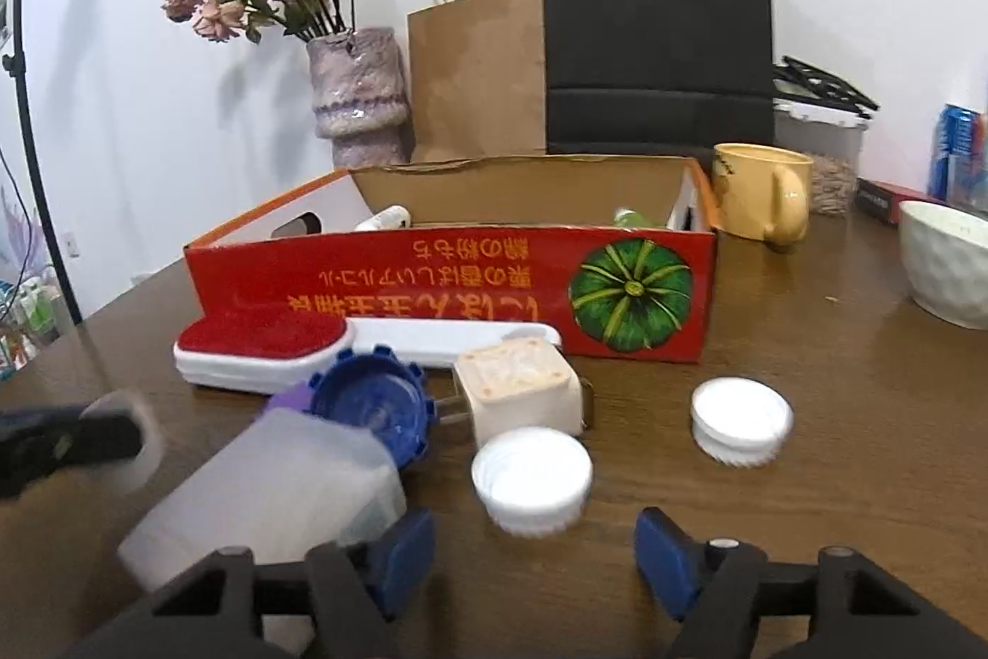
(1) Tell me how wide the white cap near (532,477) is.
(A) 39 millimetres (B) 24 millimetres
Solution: A
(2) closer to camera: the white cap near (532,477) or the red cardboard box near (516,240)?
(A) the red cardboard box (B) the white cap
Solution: B
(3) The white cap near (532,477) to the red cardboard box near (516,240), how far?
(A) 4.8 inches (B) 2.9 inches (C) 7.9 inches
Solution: A
